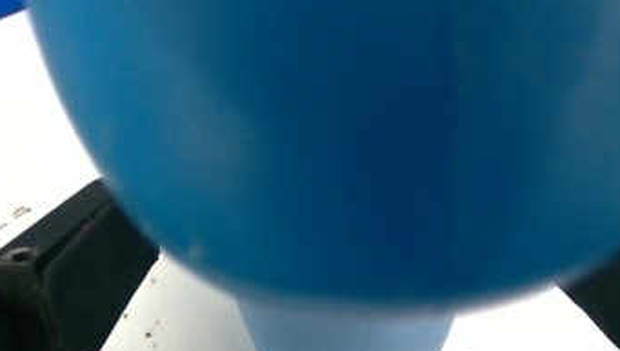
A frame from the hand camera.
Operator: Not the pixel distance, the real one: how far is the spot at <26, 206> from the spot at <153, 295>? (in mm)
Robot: Estimated: 89 millimeters.
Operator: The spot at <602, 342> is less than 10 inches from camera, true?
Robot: Yes
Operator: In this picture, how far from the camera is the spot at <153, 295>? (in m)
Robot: 0.169 meters or so.
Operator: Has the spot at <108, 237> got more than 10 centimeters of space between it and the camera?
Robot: No
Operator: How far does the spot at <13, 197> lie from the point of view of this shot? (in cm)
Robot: Somewhere near 20.0 centimeters.
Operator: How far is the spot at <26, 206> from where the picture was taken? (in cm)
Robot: 19.7 centimeters from the camera.
